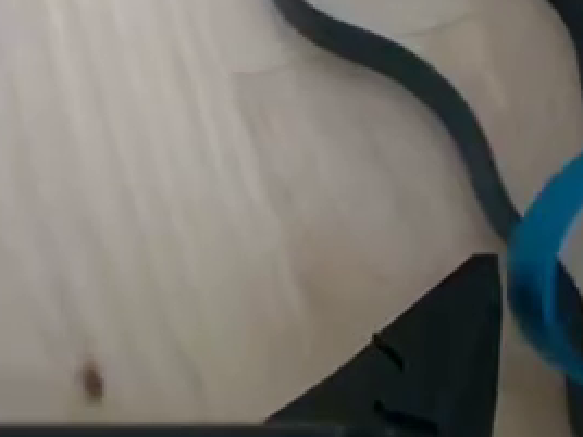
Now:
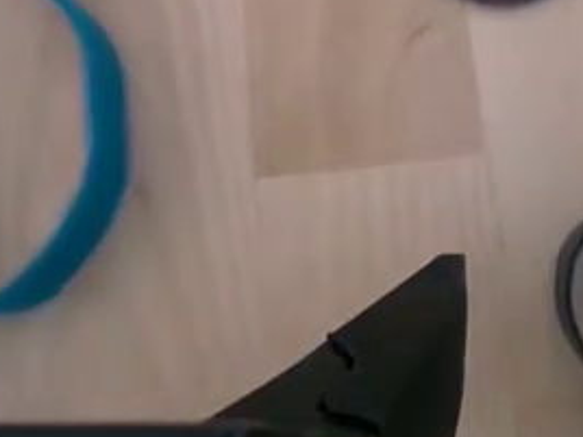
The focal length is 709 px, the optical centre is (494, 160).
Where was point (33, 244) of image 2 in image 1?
out of view
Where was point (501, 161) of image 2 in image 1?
out of view
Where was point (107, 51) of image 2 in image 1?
out of view
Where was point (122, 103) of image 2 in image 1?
out of view
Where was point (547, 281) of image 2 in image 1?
out of view
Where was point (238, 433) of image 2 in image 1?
on the gripper
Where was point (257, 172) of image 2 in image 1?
out of view
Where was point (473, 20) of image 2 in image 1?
out of view
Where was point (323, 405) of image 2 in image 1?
on the gripper
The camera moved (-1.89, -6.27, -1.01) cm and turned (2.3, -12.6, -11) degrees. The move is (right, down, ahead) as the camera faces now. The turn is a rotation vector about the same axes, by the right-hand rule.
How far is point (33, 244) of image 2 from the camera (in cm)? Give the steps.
In image 1: out of view, so can't triangulate
Depth: about 13.9 cm
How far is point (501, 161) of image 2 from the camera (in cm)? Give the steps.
In image 1: out of view, so can't triangulate
Depth: about 15.0 cm
